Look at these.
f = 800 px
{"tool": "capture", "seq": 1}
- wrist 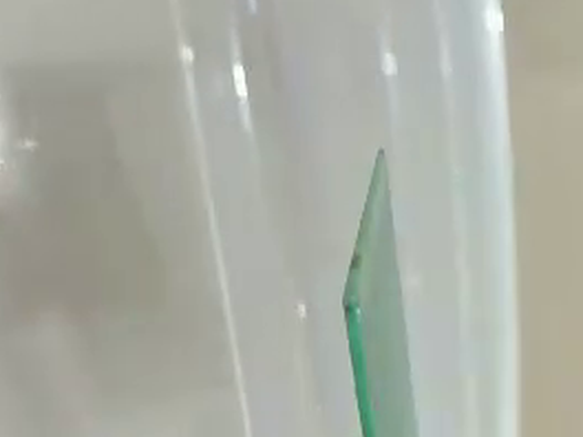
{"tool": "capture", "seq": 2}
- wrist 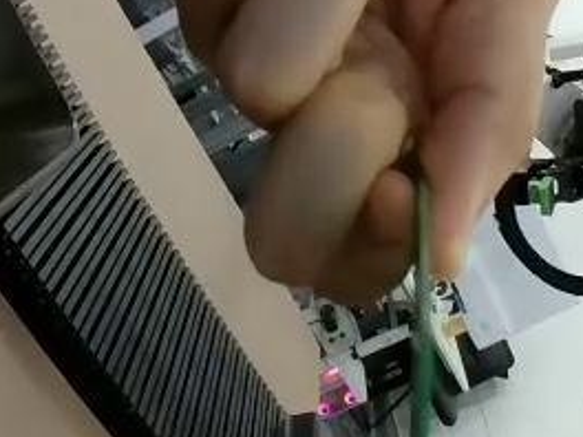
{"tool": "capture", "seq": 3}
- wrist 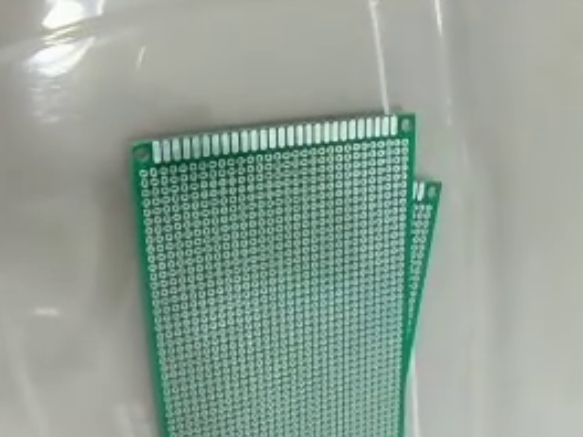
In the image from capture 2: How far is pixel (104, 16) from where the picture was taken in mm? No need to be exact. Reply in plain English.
689 mm from the camera.
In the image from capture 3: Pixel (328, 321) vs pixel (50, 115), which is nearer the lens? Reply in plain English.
The closer one is pixel (50, 115).
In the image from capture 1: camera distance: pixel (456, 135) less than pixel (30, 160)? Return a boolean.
True
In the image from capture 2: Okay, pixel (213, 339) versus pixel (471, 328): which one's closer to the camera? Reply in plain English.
Pixel (213, 339) is in front.
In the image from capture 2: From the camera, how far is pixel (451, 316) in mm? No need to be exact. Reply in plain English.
Its depth is about 2555 mm.
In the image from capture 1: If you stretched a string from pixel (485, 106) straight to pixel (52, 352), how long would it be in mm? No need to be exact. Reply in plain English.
Somewhere around 163 mm.
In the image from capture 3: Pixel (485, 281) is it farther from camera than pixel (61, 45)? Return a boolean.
True
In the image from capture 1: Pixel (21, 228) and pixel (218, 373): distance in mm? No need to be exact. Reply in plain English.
Straight line: 93 mm.
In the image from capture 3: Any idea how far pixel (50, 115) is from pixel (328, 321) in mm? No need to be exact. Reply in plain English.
About 101 mm apart.
